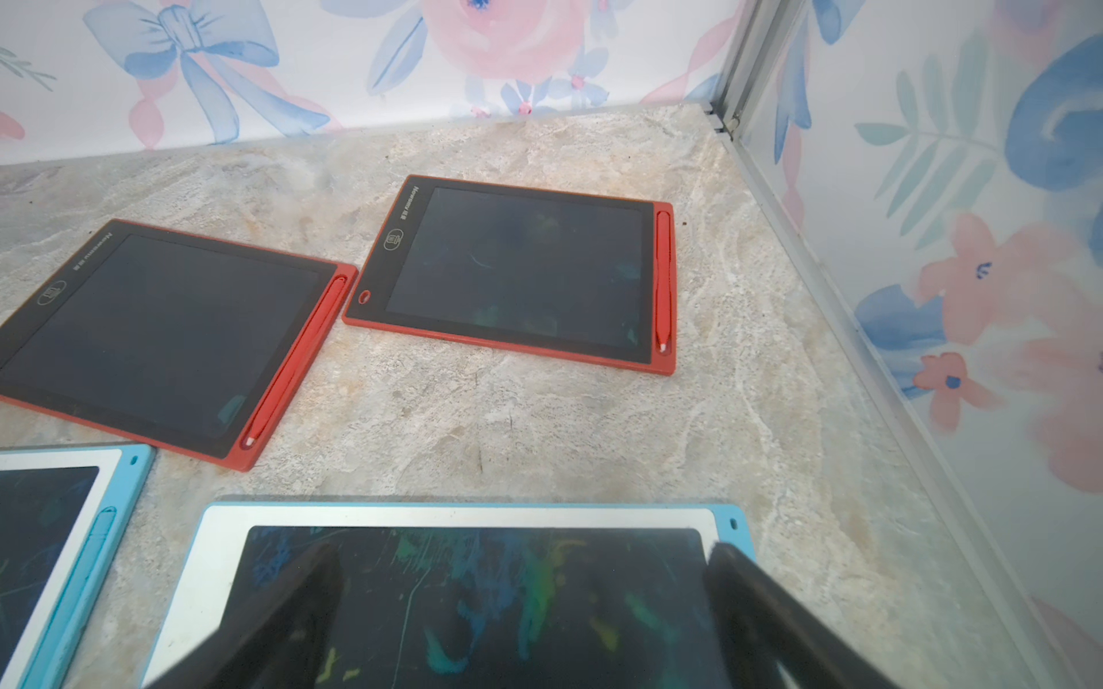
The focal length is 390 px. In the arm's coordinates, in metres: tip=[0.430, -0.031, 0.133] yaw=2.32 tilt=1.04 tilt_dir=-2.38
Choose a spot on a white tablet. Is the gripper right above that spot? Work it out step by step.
White tablet: at (492, 594)
Spot straight below the gripper: (537, 587)
Gap right in the picture ≈ -0.023 m
Gap up in the picture ≈ -0.003 m
Picture right, in the arm's axes = (cos(yaw), sin(yaw)) = (cos(2.32), sin(2.32)) = (-0.681, 0.732)
Picture up, in the arm's axes = (-sin(yaw), cos(yaw)) = (-0.732, -0.681)
Move = gap right · picture right + gap up · picture up = -0.023 · (-0.681, 0.732) + (-0.003) · (-0.732, -0.681) = (0.018, -0.015) m
Target = tip + move = (0.430, -0.031) + (0.018, -0.015) = (0.448, -0.046) m
Distance to move = √(0.018² + (-0.015)²) = 0.023 m
Lined up (within 0.02 m)? 0.023 ≥ 0.02, so no
